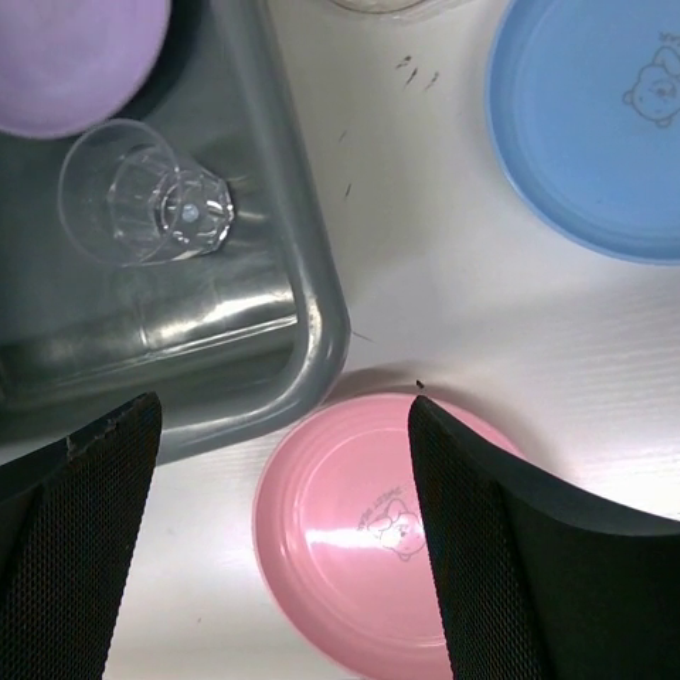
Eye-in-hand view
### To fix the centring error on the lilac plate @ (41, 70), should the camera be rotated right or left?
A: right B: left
B

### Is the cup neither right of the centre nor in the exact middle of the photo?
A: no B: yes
B

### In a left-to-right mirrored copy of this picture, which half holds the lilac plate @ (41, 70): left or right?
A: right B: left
A

